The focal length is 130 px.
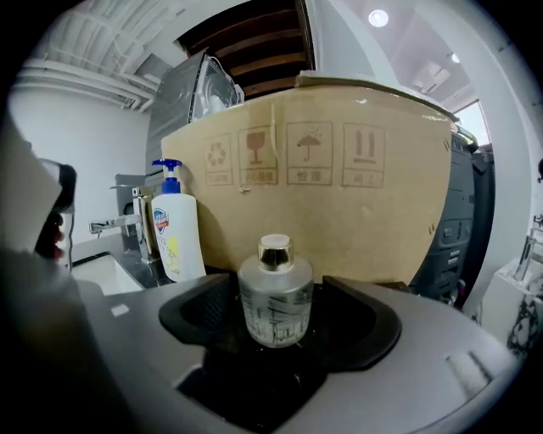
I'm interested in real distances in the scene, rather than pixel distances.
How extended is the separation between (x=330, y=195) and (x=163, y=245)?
242 millimetres

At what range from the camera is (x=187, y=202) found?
161mm

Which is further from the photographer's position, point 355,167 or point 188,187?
point 188,187

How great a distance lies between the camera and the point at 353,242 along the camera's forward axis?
0.144 meters

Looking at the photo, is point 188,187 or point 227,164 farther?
point 188,187

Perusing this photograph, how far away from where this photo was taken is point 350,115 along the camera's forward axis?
102 mm

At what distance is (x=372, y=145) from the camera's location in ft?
0.349

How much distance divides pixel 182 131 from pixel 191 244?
18.3 centimetres

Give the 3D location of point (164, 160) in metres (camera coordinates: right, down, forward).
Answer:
(-0.167, -0.082, 0.152)

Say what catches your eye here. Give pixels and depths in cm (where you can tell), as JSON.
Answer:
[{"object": "bottle", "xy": [275, 298]}, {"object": "cardboard box", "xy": [339, 187], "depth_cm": 12.9}]

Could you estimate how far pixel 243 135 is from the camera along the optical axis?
138 millimetres

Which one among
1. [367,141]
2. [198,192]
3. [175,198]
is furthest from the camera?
[198,192]

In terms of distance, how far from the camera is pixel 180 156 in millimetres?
177

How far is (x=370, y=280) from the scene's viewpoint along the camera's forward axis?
154mm

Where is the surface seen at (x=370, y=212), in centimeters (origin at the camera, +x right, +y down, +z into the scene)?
(11.3, -0.2, 12.8)

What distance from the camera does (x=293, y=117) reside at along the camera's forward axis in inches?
4.62

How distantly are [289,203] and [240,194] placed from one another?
65 millimetres

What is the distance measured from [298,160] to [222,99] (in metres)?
0.907
